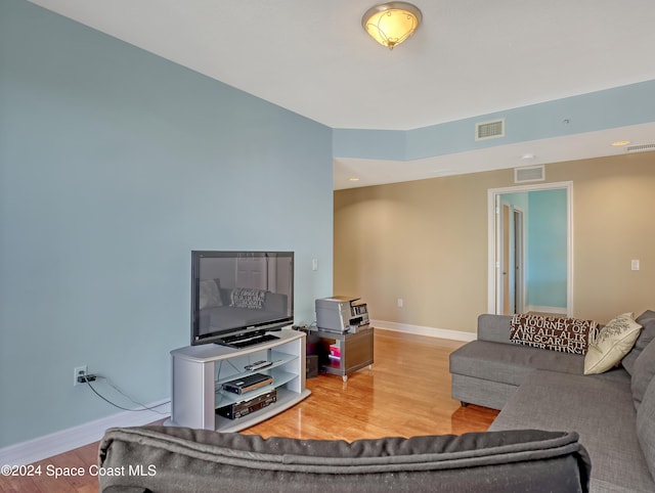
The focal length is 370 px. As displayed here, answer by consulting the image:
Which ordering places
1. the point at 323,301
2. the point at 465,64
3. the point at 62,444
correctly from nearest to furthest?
the point at 62,444, the point at 465,64, the point at 323,301

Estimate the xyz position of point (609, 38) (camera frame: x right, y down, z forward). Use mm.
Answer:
(1828, -1350, 2385)

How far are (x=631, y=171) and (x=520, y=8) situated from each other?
3.08 m

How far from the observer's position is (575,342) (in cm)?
282

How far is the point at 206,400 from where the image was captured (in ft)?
7.68

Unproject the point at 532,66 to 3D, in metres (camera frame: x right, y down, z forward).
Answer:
(1.54, -1.35, 2.76)

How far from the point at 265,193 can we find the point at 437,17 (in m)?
1.97

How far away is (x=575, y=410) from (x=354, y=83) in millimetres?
2689

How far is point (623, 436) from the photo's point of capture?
60.9 inches

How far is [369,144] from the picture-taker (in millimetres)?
4199

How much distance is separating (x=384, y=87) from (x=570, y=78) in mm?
1473

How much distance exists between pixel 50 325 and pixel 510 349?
3204mm

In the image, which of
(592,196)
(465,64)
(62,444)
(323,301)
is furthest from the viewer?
(592,196)

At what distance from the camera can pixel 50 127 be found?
218cm

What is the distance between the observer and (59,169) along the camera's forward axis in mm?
2205

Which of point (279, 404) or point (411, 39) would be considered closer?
point (411, 39)

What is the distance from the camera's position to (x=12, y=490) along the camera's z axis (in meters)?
1.86

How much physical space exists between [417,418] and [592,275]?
311 centimetres

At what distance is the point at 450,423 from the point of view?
261 cm

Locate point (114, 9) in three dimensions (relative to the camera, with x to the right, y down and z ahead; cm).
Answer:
(-125, -139, 216)

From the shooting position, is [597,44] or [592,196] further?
[592,196]

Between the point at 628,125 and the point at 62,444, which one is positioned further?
the point at 628,125

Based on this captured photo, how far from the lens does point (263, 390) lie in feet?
9.18
